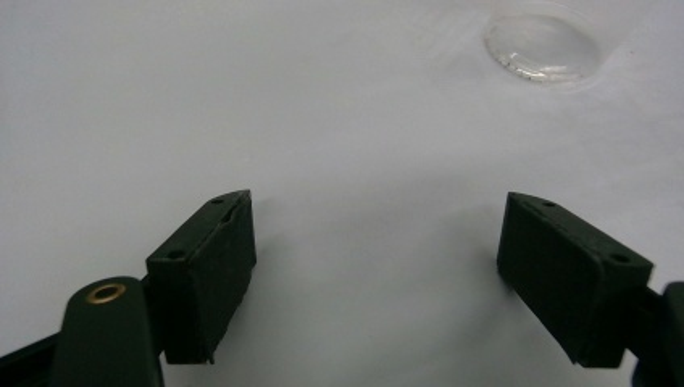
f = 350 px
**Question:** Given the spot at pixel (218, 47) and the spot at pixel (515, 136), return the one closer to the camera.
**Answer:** spot at pixel (515, 136)

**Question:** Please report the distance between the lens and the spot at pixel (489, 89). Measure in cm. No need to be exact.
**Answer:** 14

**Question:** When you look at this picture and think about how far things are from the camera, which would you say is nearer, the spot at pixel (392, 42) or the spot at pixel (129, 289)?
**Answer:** spot at pixel (129, 289)

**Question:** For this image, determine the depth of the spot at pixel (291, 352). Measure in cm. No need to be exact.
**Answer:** 9

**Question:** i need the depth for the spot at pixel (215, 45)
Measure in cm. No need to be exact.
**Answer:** 16

